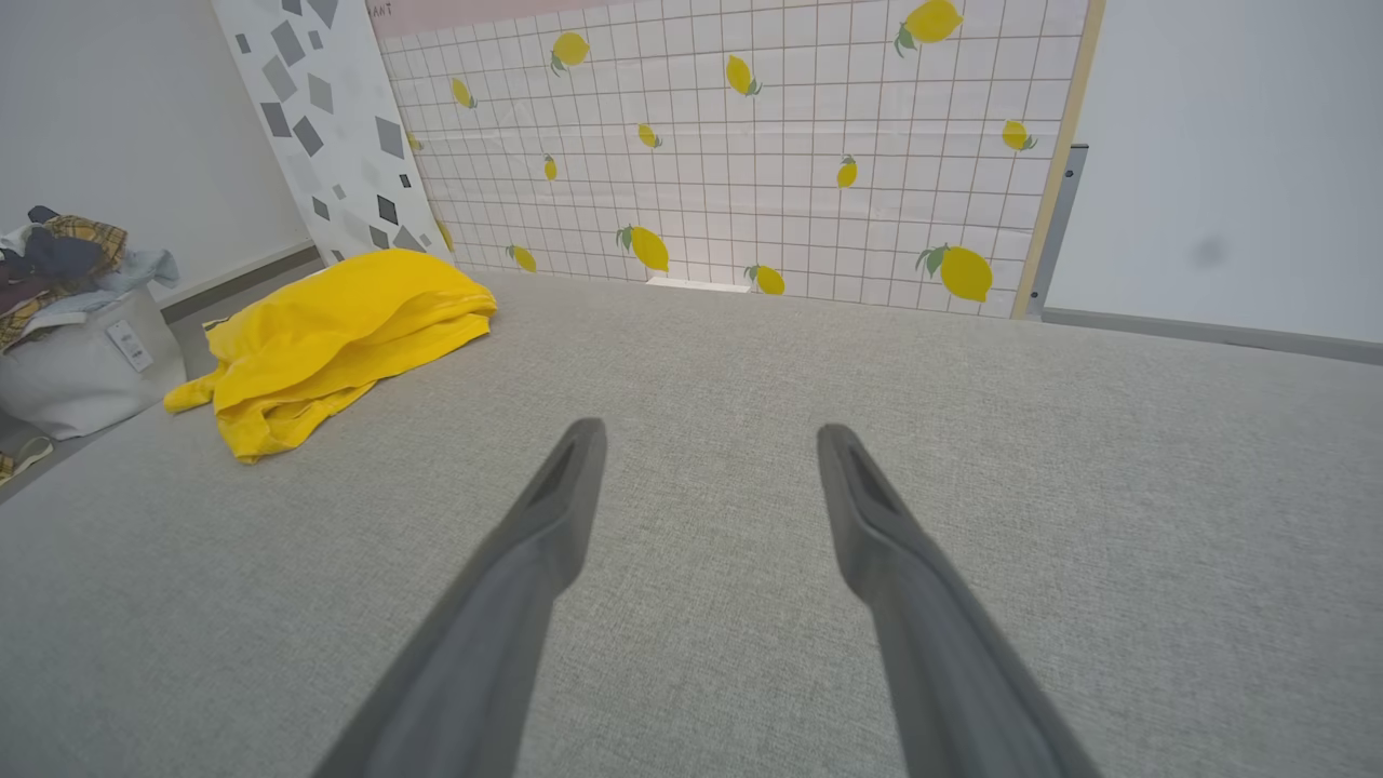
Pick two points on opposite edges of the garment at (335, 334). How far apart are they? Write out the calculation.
Actual span: about 19.5 cm
Endpoints: (214, 408), (452, 265)
Apparent span = sqrt((452 - 214)^2 + (408 - 265)^2) = 278 px
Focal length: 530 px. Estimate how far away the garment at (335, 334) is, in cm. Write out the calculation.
Distance from the camera = focal length * actual span / apparent span = 530 * 19.5 / 278 = 37.2 cm
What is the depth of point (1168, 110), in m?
0.777
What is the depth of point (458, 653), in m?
0.061
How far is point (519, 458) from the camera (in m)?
0.309
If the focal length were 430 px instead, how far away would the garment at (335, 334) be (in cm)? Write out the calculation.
Distance from the camera = focal length * actual span / apparent span = 430 * 19.5 / 278 = 30.2 cm
